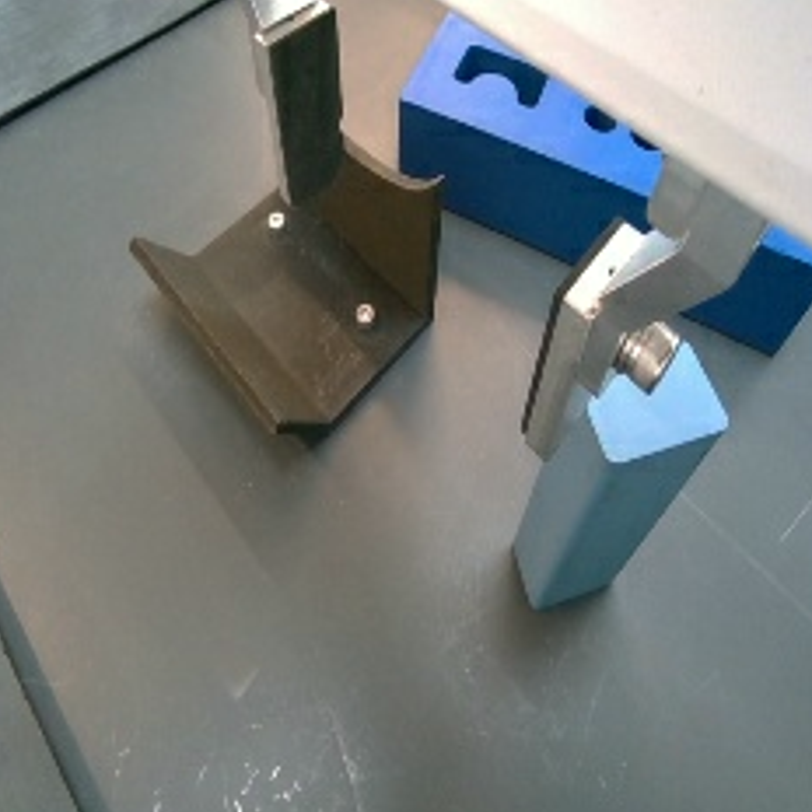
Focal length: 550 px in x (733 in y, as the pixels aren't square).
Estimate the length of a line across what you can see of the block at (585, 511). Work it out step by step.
True size ≈ 10.3 cm
Edge pixels: (525, 592), (698, 363)
Size in pixels = √((698 − 525)² + (592 − 363)²) = 287 px
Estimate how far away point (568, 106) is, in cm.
30.5
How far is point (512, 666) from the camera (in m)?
0.227
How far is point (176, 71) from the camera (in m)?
0.402
